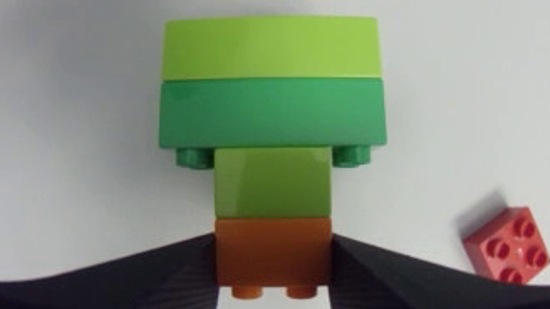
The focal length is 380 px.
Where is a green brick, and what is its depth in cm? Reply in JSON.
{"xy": [247, 46], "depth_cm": 10.4}
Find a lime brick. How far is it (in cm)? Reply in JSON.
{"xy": [272, 180], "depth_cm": 10.1}
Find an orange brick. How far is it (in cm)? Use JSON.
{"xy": [272, 252], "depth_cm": 9.9}
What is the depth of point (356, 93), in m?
0.103
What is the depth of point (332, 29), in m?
0.105
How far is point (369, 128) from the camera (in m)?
0.102
